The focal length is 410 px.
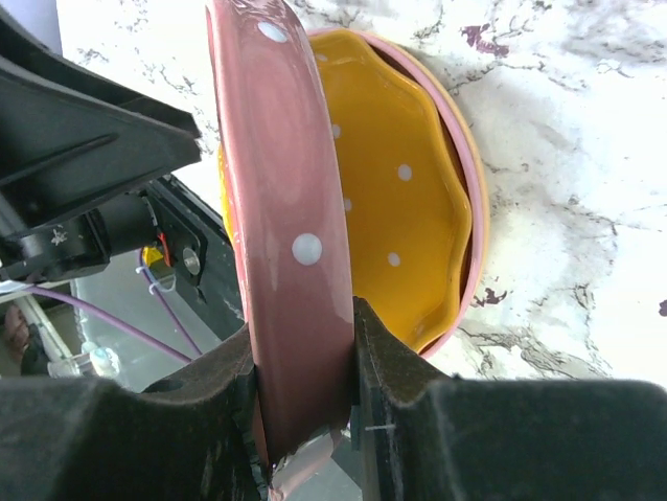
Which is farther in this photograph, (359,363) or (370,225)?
(370,225)

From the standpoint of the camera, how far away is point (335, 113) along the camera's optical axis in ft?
0.65

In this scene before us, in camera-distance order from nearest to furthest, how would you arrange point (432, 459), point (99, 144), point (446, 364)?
point (432, 459)
point (99, 144)
point (446, 364)

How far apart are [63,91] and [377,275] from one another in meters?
0.16

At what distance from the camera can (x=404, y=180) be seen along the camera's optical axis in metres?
0.19

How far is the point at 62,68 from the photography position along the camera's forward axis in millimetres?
207

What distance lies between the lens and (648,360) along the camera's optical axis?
187mm

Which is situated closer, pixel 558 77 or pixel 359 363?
pixel 359 363

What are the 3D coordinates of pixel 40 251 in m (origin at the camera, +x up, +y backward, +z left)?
(-0.001, -0.362, 0.260)

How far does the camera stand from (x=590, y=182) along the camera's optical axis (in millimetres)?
181

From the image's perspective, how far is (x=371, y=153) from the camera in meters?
0.20

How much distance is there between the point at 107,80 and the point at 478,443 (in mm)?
254

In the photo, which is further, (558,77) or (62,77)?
(62,77)

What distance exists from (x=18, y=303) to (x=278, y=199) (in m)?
3.09

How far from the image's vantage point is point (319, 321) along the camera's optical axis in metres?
0.10

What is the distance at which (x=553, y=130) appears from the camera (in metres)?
0.18

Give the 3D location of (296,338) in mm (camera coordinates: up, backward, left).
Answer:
(-20, -96, 9)

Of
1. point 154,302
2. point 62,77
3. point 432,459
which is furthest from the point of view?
point 154,302

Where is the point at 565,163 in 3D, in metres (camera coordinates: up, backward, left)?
(0.040, -0.185, -0.106)

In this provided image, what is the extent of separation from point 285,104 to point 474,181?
0.340 feet

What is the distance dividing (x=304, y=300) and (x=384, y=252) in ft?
0.37

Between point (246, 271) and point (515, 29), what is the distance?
0.561 feet

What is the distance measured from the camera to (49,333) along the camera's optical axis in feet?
7.38
